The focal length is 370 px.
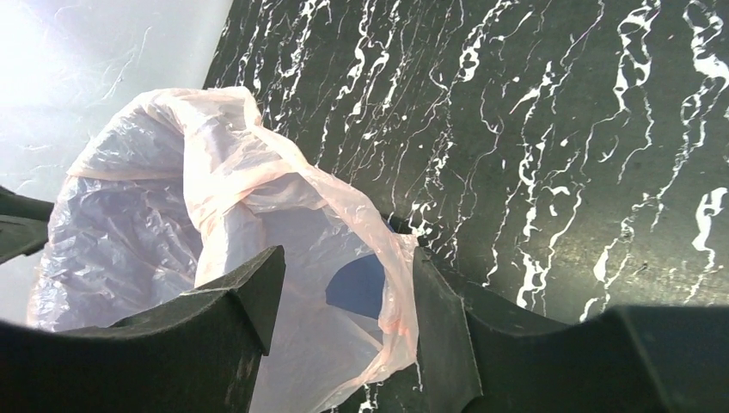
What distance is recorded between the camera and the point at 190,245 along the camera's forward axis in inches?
14.78

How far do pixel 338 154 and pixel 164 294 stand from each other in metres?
0.28

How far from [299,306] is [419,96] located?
318 millimetres

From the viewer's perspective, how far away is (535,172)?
14.67 inches

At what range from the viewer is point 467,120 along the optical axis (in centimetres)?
42.5

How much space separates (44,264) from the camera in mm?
306

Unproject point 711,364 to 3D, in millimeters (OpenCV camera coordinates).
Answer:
(29, 13, 31)

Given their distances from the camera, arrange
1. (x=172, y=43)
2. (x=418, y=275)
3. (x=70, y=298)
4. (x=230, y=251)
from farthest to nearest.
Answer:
(x=172, y=43) → (x=70, y=298) → (x=230, y=251) → (x=418, y=275)

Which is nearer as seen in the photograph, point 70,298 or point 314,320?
point 314,320

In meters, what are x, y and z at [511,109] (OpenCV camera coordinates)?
(0.158, -0.108, 0.399)

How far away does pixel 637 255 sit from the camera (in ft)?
1.03

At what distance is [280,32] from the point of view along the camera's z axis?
653 millimetres

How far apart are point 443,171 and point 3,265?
2.448 ft

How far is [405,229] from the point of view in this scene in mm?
441

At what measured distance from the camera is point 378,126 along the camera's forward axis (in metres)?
0.49

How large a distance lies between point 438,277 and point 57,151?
0.79 m

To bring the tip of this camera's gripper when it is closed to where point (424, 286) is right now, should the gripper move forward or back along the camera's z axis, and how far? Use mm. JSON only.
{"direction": "back", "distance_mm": 31}

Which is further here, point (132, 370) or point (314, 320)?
point (314, 320)

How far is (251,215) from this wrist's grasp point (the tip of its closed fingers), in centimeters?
6.6

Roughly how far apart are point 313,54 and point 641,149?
18.32 inches

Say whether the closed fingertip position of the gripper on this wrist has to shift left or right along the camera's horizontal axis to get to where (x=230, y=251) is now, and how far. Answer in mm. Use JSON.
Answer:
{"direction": "left", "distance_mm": 56}

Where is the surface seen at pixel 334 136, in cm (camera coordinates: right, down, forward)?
(-4.3, -10.6, 53.4)

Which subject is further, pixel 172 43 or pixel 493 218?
pixel 172 43

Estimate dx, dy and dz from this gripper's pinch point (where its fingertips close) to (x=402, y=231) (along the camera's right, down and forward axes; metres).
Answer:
(0.052, 0.008, 0.293)

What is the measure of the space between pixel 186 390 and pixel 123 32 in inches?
32.21

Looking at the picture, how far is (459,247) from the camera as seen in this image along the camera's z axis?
0.40 metres

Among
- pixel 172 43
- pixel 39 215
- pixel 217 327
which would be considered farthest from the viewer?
pixel 172 43
